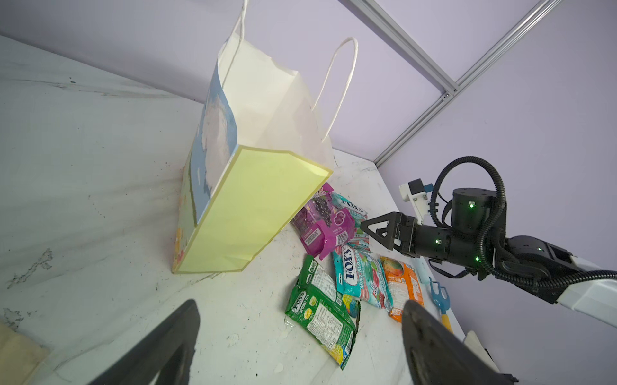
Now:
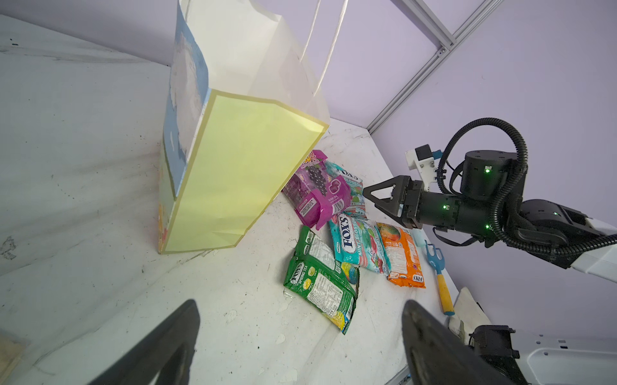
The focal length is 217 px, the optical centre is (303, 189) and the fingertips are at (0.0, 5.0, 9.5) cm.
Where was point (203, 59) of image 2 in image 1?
[233, 119]
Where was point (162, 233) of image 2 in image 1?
[178, 254]
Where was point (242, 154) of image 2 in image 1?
[257, 192]
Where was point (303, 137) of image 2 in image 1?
[310, 180]
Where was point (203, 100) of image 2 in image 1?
[231, 151]
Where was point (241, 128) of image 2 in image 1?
[259, 172]
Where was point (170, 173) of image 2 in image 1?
[193, 203]
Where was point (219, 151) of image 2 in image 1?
[239, 190]
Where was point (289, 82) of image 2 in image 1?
[301, 125]
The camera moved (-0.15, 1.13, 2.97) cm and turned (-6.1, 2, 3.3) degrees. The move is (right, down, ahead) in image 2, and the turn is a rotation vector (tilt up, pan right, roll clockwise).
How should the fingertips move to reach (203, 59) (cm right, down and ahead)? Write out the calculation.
Same point in image 1: (233, 119)
Lens distortion: small
With the camera's turn undone = (233, 119) rotated by (6.1, -2, -3.3) degrees = (217, 96)
Parallax in y = 96 - 59 = 37 px
Pixels from centre = 96 - 189 = -93 px
Depth = (focal length × move down - pixels from centre × move ahead) / parallax = (217 × 1.13 - (-93) × 2.97) / 37 = (245.21 - (-276.21)) / 37 = 521.42 / 37 = 14.1 cm
Right of the camera ≈ -6.6 cm
Down from the camera ≈ -7.9 cm
From the fingertips = (right, down, depth) - fingertips = (-6.6, -7.9, 14.1) - (0.0, 5.0, 9.5) = (-6.6, -12.9, 4.6) cm
Would the fingertips close on that exact spot? no
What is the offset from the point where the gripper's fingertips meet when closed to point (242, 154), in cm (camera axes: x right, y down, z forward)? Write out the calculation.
Same point in image 1: (257, 192)
Lens distortion: small, but non-square pixels can throw off triangulation
Depth ≈ 19.4 cm
Right of the camera ≈ -5.5 cm
Down from the camera ≈ -2.9 cm
From the fingertips = (right, down, depth) - fingertips = (-5.5, -2.9, 19.4) - (0.0, 5.0, 9.5) = (-5.5, -7.9, 9.9) cm
Would the fingertips close on that exact spot? no
